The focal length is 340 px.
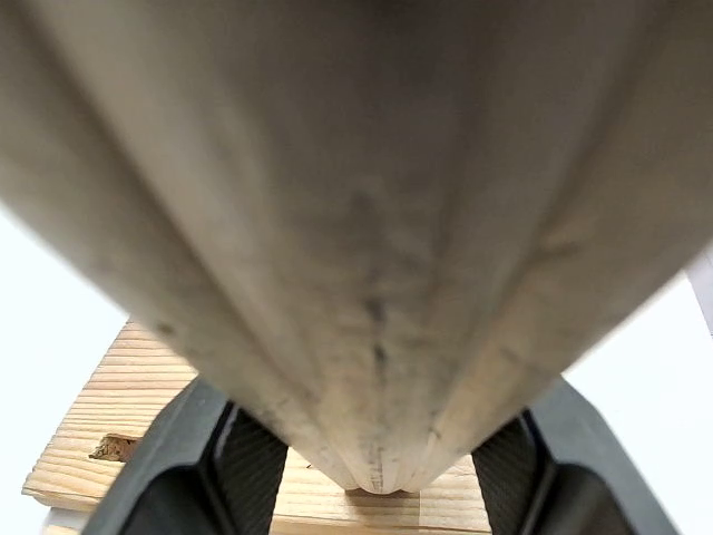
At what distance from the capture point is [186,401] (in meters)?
0.063

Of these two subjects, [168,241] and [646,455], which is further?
[646,455]

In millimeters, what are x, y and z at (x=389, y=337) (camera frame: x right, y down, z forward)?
(3, 7, 46)

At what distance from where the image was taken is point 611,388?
189mm

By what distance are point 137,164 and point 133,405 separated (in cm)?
20.5

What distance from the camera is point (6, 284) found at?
0.263 meters

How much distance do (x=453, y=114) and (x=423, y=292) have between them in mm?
19

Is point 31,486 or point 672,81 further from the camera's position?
point 31,486

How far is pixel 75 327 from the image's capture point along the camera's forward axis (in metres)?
0.236

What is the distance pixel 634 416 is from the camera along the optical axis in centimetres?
17.8

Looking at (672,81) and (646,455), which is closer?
(672,81)

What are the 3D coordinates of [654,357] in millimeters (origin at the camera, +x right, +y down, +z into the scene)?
(170, 40, 200)

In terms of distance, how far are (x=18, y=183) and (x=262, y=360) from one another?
35 mm

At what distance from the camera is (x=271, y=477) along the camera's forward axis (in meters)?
0.074

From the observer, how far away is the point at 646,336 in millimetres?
209

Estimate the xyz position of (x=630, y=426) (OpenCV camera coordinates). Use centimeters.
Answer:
(13.7, 7.1, 17.5)

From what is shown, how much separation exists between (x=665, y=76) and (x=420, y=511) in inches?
5.86

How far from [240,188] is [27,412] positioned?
10.27 inches

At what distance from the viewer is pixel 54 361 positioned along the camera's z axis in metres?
0.218

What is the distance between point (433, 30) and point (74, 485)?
23.5 cm

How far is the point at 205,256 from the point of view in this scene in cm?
3.9
